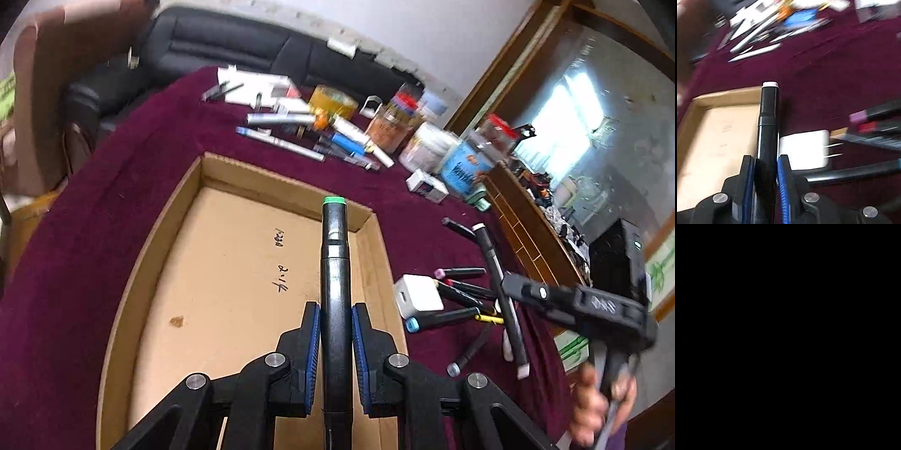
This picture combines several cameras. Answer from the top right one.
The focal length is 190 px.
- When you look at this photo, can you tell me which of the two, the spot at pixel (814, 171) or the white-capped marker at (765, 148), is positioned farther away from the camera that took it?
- The spot at pixel (814, 171)
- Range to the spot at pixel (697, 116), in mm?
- 381 millimeters
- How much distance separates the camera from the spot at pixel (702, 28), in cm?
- 145 centimeters
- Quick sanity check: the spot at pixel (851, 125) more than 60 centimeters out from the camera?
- Nope
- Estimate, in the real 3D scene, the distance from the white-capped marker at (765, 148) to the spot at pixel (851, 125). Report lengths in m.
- 0.14 meters
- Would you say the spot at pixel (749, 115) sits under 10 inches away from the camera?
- Nope
